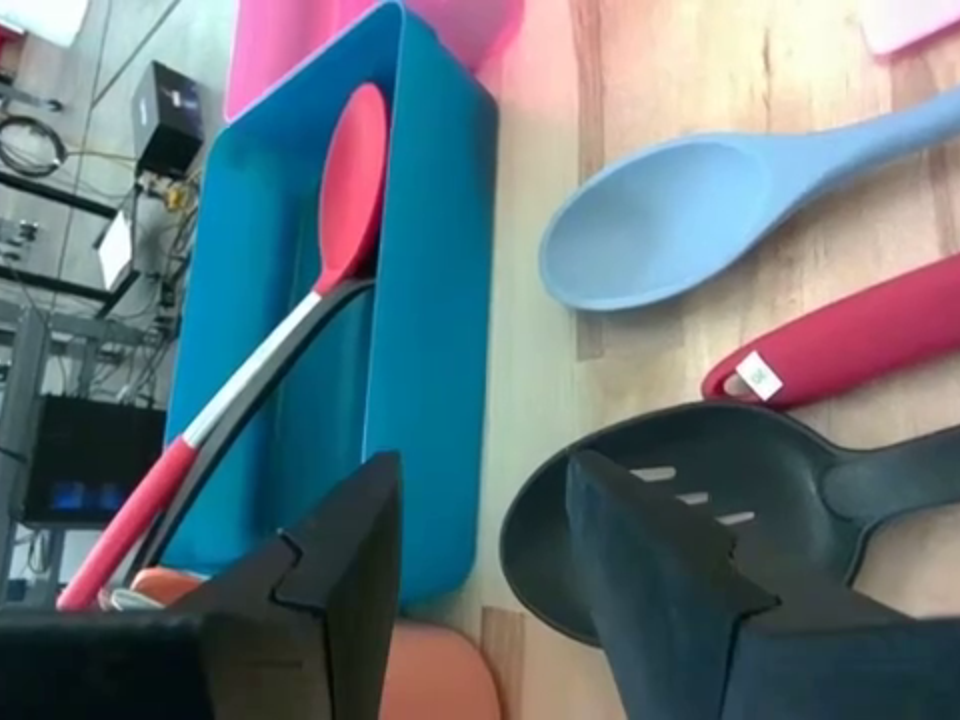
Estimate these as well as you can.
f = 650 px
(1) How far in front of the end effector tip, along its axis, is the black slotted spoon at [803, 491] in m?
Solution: 0.057
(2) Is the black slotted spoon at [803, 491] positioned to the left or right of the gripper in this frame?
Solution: right
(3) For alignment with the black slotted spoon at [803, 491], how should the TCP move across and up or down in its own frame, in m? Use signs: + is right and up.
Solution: 0.092, -0.036
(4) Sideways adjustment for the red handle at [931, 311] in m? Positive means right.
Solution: 0.114
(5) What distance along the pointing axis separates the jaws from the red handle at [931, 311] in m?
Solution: 0.058
